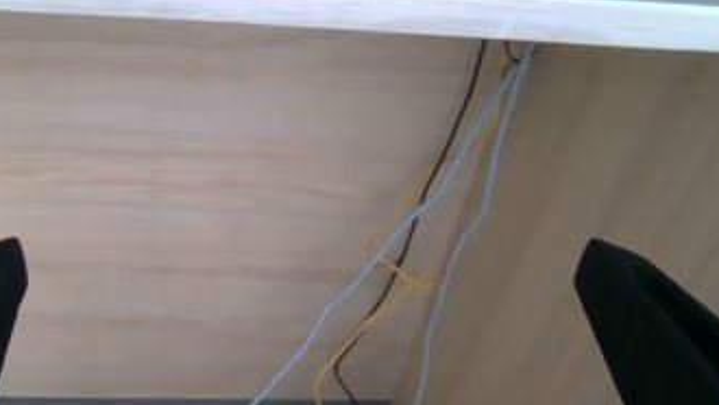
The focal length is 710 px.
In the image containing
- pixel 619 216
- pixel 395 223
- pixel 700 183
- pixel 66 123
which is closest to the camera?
pixel 700 183

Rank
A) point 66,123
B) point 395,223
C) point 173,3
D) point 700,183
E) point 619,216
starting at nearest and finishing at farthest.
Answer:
point 173,3 → point 700,183 → point 619,216 → point 66,123 → point 395,223

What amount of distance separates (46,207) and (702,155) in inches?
29.01

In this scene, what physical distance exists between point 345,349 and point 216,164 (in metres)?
0.409

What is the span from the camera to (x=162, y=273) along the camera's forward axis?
40.33 inches

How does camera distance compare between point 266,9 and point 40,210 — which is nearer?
point 266,9

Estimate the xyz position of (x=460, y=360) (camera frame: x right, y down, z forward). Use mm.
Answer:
(137, 215, 992)

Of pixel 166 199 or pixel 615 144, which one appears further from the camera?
pixel 166 199

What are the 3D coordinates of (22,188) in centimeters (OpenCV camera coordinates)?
(-42.7, -1.9, 90.0)

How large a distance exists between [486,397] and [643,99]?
0.411 meters

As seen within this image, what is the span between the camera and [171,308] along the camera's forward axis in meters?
1.069

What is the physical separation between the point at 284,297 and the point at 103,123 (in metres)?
0.382

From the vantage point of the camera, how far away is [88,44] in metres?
0.803

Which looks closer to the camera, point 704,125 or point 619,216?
point 704,125

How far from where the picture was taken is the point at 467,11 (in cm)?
25.4

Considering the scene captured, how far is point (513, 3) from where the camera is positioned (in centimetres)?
25.6

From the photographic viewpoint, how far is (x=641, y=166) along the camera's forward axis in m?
0.667

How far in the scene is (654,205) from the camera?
2.114 ft

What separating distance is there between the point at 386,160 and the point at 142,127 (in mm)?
308

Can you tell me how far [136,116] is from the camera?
0.865 m

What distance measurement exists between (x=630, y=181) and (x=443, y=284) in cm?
41.5

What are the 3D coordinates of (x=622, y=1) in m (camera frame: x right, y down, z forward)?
(0.085, -0.064, 0.264)

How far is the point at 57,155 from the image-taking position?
2.882 feet
